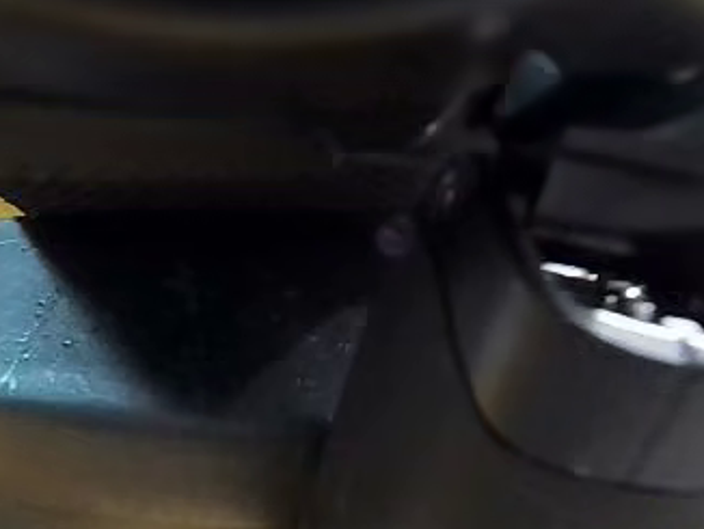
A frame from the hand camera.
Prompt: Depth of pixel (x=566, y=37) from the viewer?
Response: About 5.7 cm

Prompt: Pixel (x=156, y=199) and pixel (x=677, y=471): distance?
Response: About 6.0 cm

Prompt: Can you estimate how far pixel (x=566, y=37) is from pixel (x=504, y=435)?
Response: About 3.3 cm

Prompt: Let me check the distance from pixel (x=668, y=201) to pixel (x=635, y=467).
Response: About 2.3 cm

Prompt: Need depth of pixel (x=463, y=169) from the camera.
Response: About 6.4 cm

